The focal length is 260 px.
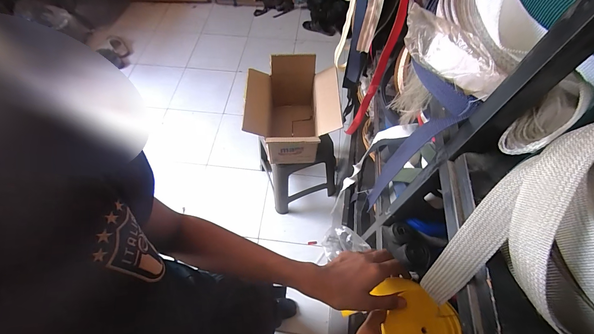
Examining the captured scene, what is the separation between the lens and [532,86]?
6.49 inches

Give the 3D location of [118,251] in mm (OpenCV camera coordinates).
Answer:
(-147, 69, 215)

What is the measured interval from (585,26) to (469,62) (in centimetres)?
8.2

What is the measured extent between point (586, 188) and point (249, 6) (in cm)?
246.8

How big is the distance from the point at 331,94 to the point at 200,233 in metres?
0.722

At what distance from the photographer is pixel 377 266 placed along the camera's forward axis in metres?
0.361

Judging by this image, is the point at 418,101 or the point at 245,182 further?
the point at 245,182

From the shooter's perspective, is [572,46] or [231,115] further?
[231,115]

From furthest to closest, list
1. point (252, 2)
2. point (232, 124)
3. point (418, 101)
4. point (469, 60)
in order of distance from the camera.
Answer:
point (252, 2) → point (232, 124) → point (418, 101) → point (469, 60)

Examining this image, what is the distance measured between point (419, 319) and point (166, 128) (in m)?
1.758

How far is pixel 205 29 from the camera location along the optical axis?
216.9 centimetres

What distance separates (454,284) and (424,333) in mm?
193

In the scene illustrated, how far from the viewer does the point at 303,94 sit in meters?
1.120

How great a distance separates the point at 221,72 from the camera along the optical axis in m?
1.949

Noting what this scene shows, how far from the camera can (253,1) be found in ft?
7.048

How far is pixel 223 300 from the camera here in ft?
1.292

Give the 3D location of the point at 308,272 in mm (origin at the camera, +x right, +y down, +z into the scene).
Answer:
(17, 151, 374)

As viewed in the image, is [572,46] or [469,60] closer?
[572,46]

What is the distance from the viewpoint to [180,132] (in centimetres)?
167.9

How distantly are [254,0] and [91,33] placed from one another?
126.0cm

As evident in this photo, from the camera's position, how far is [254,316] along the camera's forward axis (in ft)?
1.451

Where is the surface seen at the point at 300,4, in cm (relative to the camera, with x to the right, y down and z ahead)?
(3.1, -136.5, 219.8)

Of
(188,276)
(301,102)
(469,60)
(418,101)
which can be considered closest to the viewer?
(469,60)
